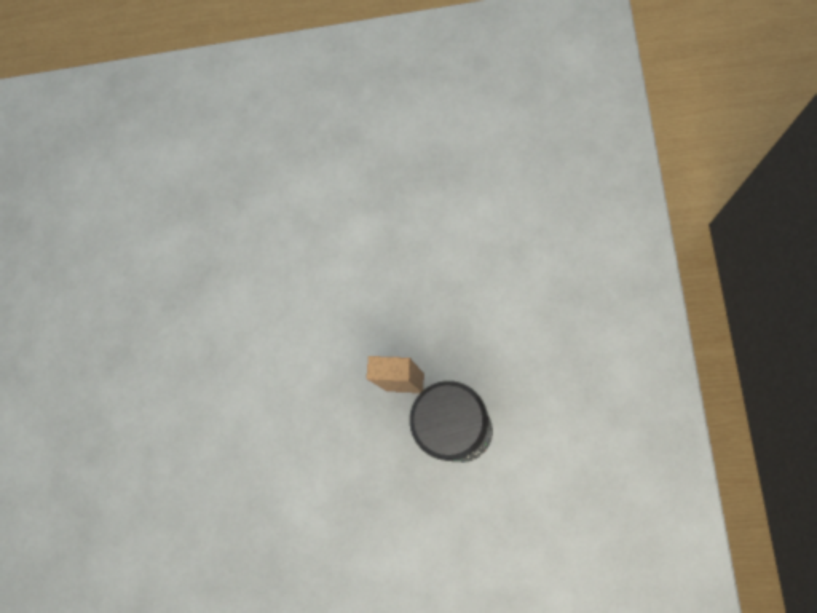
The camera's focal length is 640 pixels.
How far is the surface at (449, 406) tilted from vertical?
90°.
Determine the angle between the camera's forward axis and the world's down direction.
17°.
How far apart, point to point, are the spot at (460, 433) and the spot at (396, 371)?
3.3 inches.
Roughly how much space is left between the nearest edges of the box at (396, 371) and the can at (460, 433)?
0.8 inches.
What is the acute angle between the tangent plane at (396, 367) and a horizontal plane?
0°.
